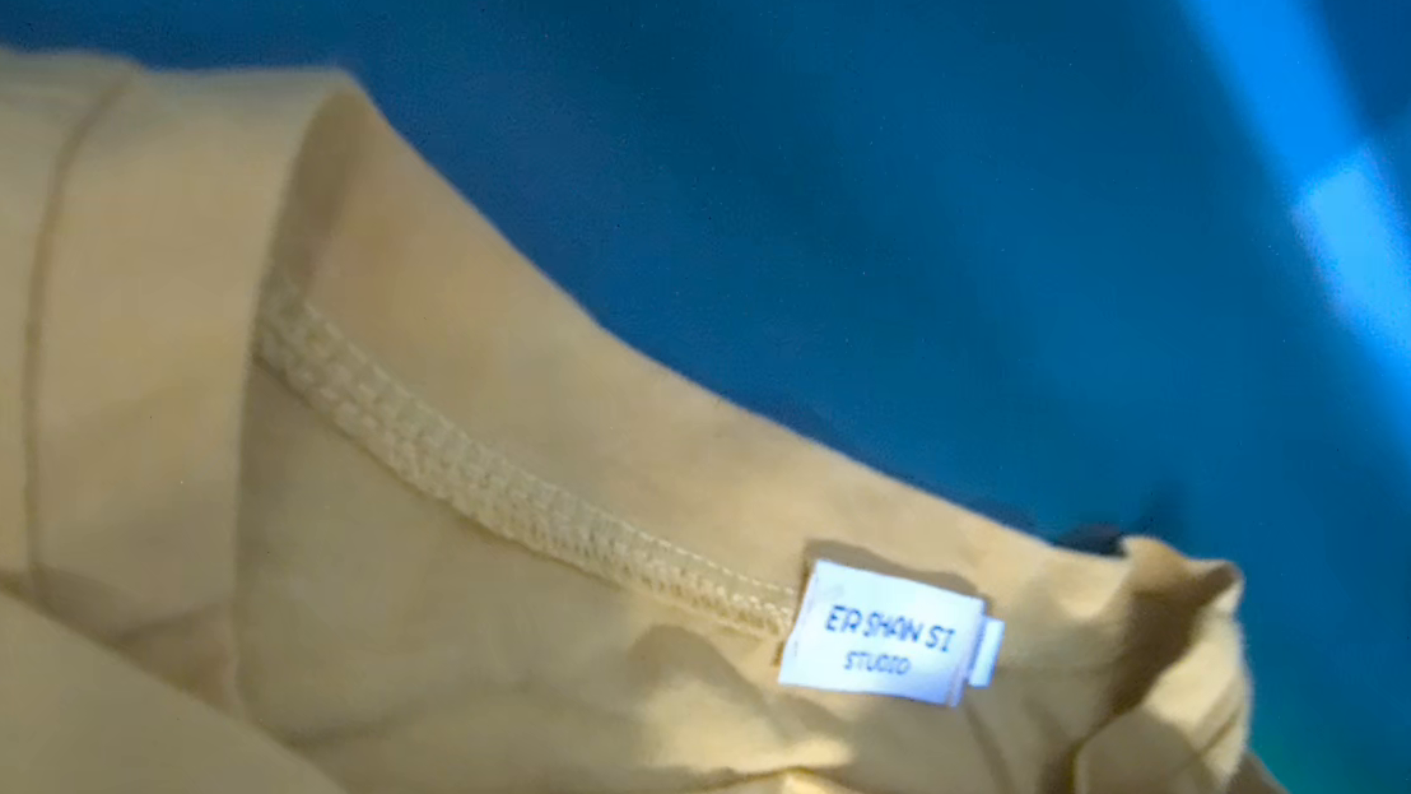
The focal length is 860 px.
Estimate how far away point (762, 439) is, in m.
0.120
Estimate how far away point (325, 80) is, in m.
0.081
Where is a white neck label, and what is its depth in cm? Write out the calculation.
Location: (890, 636)
Opposite edges: (880, 695), (910, 574)
Span in pixels = √((910 - 880)² + (695 - 574)²) = 125 px
Actual span ≈ 1.9 cm
Distance from the camera = focal length × actual span / span in pixels = 860 × 1.9 / 125 = 13.1 cm
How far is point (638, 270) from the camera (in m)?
0.106
